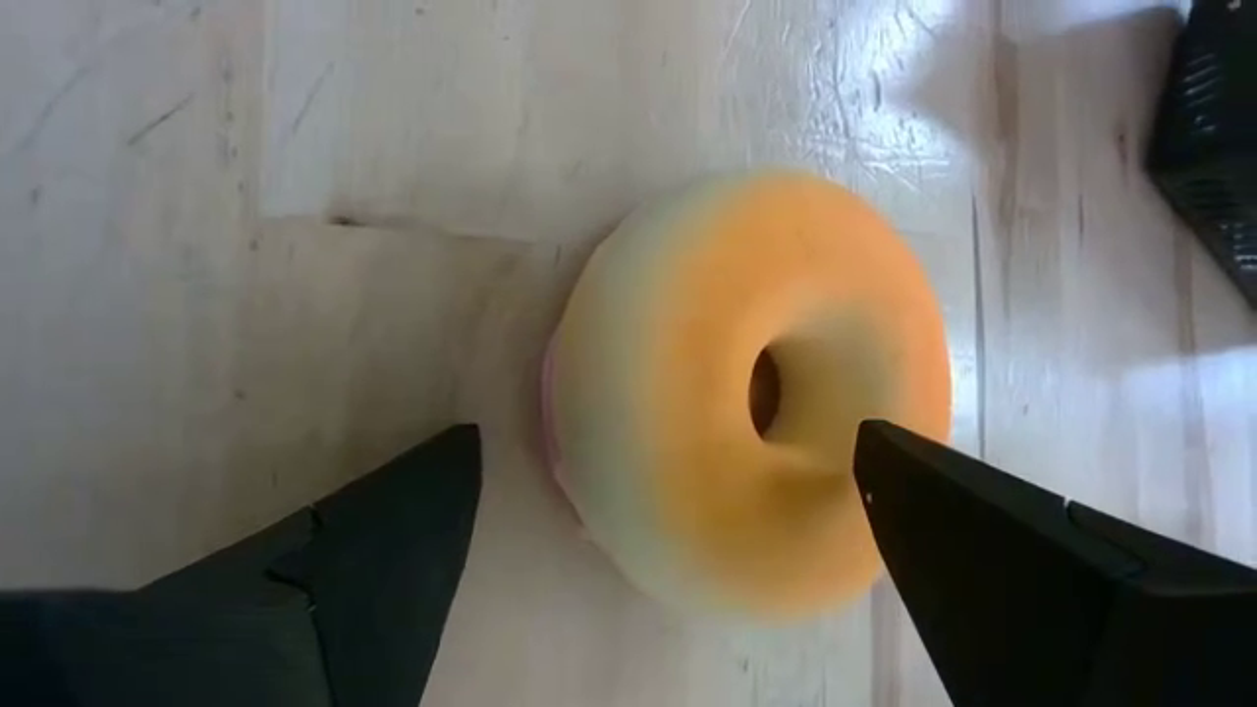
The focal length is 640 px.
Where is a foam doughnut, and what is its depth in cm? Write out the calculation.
Location: (757, 266)
Edge pixels: (645, 591), (847, 191)
Apparent size = √((847 - 645)² + (591 - 191)²) = 448 px
Real size ≈ 7.9 cm
Distance from the camera = focal length · real size / apparent size = 640 · 7.9 / 448 = 11.3 cm
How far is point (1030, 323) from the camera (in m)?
0.189
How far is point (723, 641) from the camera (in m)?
0.133
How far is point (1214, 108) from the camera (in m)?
0.210
